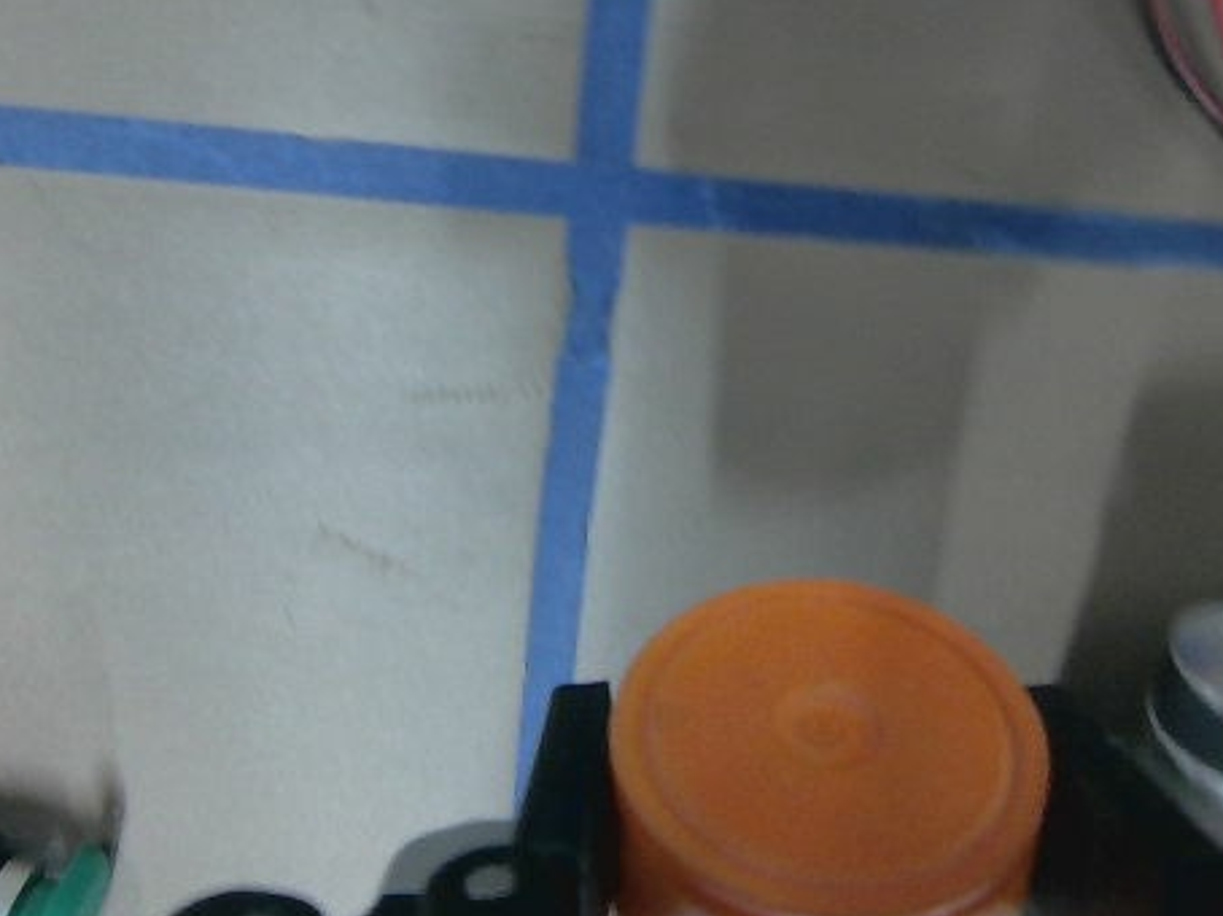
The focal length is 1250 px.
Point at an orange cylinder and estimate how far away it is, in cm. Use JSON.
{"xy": [828, 761], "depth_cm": 13.0}
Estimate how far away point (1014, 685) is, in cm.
13.9
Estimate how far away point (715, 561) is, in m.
0.243
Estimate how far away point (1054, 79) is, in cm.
20.6
